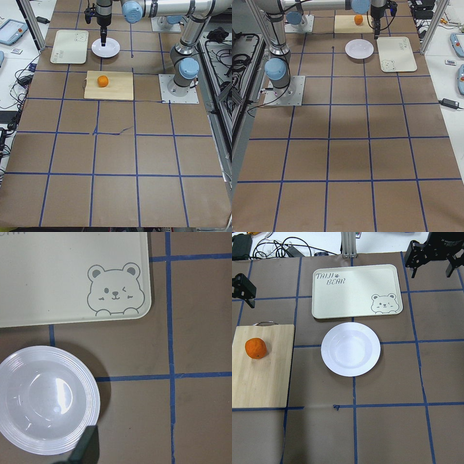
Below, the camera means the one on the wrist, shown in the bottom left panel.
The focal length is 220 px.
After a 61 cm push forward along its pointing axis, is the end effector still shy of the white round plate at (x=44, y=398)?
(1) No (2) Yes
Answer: 1
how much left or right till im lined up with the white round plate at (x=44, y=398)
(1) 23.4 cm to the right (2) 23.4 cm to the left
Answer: 2
